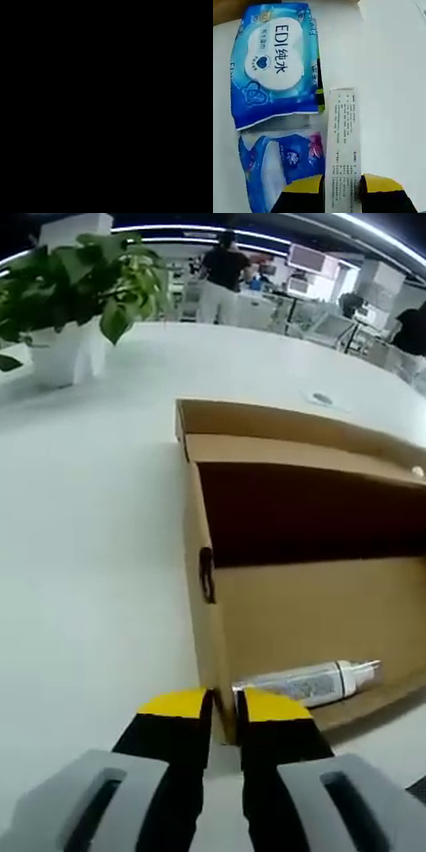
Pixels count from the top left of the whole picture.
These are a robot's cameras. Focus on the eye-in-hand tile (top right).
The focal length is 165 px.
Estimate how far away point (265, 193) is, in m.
0.12
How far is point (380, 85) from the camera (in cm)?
24.1
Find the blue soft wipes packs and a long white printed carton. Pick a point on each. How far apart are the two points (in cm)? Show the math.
Blue soft wipes packs: at (275, 63), depth: about 18.0 cm
Long white printed carton: at (344, 153), depth: about 12.2 cm
Gap across the image: about 11.7 cm
Depth gap = 18.0 - 12.2 = 5.8 cm
Straight-line distance = sqrt(gap across the image^2 + depth gap^2) = sqrt(11.7^2 + 5.8^2) = 13.1 cm
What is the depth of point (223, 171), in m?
0.17
